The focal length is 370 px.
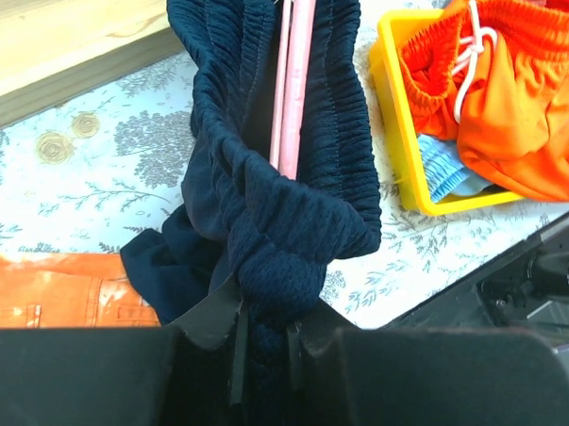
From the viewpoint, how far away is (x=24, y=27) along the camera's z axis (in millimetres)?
381

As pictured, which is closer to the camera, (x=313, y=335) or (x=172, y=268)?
(x=313, y=335)

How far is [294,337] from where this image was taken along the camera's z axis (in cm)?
7.9

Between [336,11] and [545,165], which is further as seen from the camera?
[545,165]

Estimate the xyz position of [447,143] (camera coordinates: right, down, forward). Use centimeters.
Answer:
(19.5, -8.3, 45.0)

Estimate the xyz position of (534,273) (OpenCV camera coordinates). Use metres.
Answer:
(0.330, 0.081, 0.494)

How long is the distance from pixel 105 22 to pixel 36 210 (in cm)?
22.1

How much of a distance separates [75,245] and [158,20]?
24.5 centimetres

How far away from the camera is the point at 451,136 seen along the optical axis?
44.2 cm

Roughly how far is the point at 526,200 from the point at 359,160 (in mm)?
495

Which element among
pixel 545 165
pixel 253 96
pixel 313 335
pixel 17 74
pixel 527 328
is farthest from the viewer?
pixel 527 328

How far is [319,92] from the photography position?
0.165 metres

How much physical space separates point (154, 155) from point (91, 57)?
0.362 feet

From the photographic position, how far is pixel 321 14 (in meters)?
0.165

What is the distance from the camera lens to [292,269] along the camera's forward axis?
0.314 feet

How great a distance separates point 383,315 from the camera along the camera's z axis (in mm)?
447

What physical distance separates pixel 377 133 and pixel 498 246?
228mm

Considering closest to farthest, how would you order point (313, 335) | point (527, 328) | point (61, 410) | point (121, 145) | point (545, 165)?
point (61, 410), point (313, 335), point (121, 145), point (545, 165), point (527, 328)

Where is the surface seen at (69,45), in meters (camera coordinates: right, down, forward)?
(-0.233, -0.181, 0.392)

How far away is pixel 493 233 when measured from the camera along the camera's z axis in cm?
51.0

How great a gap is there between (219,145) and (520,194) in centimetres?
44.8

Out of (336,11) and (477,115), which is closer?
(336,11)

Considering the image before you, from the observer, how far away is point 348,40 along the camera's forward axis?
160 mm
